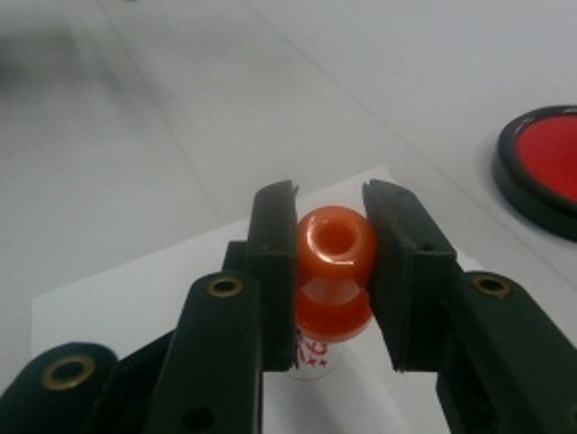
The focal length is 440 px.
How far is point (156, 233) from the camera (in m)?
0.174
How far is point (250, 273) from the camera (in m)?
0.072
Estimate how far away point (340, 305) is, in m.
0.094
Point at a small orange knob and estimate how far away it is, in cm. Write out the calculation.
Location: (336, 237)
Endpoints: (334, 341), (338, 207)
Apparent span = sqrt((338 - 334)^2 + (341 - 207)^2) = 134 px
Physical span: about 2.9 cm
Depth = focal length * physical span / apparent span = 440 * 2.9 / 134 = 9.5 cm
